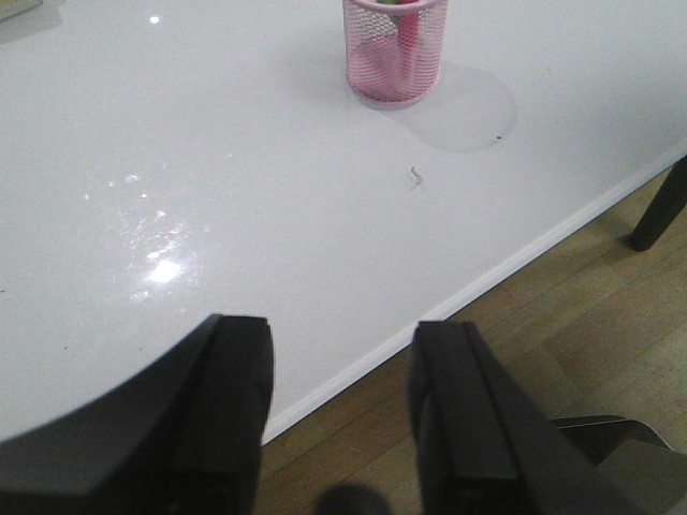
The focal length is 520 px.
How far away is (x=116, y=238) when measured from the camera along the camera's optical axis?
1.294ft

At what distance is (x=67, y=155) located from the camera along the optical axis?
43.6cm

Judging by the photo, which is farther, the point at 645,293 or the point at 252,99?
the point at 645,293

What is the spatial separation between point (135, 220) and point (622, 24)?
44.6cm

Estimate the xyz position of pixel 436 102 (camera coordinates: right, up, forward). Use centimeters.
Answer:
(7.7, 11.0, 44.1)

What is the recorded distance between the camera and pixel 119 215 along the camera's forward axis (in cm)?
40.5

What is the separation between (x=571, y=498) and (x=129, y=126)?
1.480 feet

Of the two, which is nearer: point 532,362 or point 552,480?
point 552,480

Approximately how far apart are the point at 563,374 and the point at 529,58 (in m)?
0.79

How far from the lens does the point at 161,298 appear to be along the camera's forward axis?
0.37 metres

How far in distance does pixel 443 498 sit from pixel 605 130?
407 millimetres

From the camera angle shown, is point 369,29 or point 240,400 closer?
point 240,400

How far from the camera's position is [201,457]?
0.08 meters

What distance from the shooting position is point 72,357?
13.91 inches

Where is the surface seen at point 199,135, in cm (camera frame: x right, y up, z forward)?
(-12.1, 8.1, 43.8)

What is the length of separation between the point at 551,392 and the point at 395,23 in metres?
0.90

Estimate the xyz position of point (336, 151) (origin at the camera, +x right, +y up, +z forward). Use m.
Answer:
(-0.006, 0.066, 0.423)

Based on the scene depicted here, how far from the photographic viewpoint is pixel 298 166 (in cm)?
41.8

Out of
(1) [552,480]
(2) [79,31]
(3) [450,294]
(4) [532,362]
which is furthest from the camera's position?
(4) [532,362]

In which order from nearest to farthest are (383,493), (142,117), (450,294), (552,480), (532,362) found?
(552,480)
(450,294)
(142,117)
(383,493)
(532,362)

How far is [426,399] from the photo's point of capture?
3.71 inches

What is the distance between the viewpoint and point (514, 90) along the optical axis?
0.44 metres

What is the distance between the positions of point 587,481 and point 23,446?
2.93 inches
